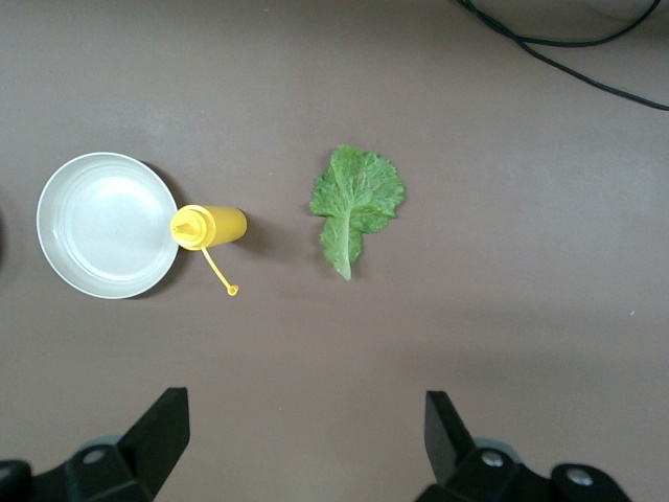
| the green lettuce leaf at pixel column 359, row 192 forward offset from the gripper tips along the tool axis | 38.4 cm |
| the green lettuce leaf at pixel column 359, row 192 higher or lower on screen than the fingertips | higher |
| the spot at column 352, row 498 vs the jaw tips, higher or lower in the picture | lower |
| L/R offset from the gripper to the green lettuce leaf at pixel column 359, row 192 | 4.3 cm to the right |
